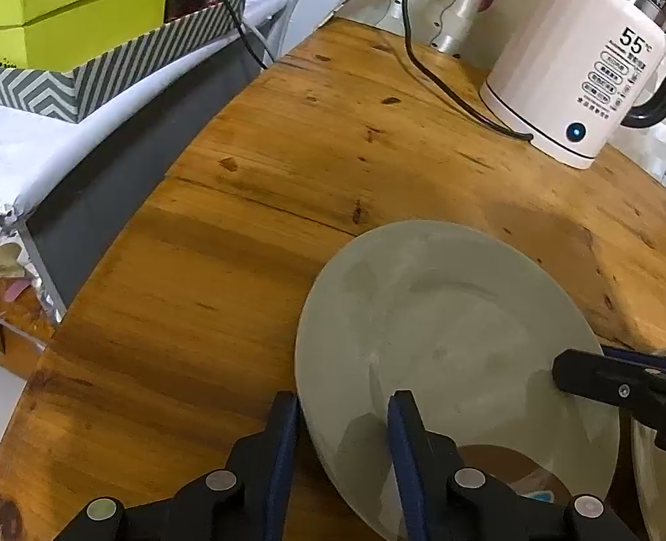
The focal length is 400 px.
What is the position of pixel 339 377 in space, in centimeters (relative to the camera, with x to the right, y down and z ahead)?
(0.2, 3.5, 12.5)

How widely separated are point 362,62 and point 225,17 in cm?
13.4

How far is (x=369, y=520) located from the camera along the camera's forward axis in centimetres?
9.7

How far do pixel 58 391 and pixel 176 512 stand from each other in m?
0.083

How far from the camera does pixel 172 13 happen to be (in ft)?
0.924

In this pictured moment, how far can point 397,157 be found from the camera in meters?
0.241

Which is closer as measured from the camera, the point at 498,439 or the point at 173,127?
the point at 498,439

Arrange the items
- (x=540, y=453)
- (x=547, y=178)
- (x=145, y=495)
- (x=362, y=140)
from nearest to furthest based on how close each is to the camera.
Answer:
(x=145, y=495), (x=540, y=453), (x=362, y=140), (x=547, y=178)

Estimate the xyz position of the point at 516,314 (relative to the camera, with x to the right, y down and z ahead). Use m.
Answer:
(0.085, 0.020, 0.171)

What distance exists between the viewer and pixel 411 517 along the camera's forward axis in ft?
0.241

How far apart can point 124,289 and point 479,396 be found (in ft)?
0.481

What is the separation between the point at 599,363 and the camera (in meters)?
0.134

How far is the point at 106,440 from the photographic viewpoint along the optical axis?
0.107 metres

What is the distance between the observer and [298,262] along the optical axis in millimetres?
171

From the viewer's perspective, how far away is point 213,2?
0.971 ft

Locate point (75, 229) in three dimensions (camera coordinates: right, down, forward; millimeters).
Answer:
(-188, -33, 247)

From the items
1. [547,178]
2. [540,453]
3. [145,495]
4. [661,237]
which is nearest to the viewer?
[145,495]

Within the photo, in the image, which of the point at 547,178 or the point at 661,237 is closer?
the point at 547,178

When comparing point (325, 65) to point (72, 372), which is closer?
point (72, 372)

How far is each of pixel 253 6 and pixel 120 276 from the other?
405 millimetres

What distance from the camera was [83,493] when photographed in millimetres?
94

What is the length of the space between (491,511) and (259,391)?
90 millimetres

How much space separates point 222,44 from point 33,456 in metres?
0.371
